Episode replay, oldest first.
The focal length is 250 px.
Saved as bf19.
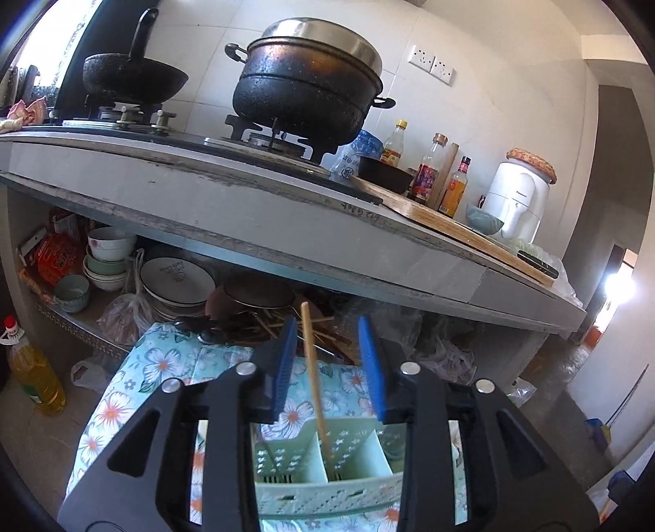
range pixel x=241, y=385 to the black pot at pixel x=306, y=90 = 15.8 inches.
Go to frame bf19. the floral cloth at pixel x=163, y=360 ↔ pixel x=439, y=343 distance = 25.7 inches.
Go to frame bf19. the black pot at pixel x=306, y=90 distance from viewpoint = 12.9 inches.
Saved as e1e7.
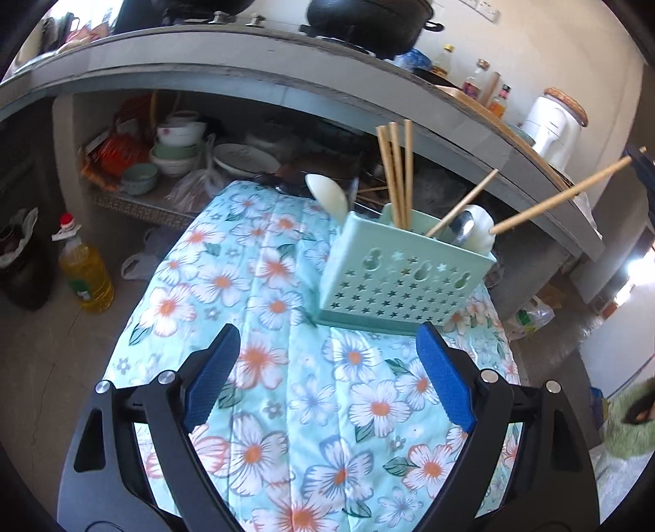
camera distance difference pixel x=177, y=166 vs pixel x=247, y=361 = 13.7 inches.
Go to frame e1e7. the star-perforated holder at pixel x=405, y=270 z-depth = 9.8 inches.
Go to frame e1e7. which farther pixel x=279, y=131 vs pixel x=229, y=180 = Pixel x=279, y=131.
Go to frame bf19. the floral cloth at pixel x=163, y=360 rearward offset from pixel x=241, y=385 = 8.7 inches.
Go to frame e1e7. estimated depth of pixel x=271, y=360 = 9.1 inches.
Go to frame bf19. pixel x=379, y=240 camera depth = 9.9 inches.
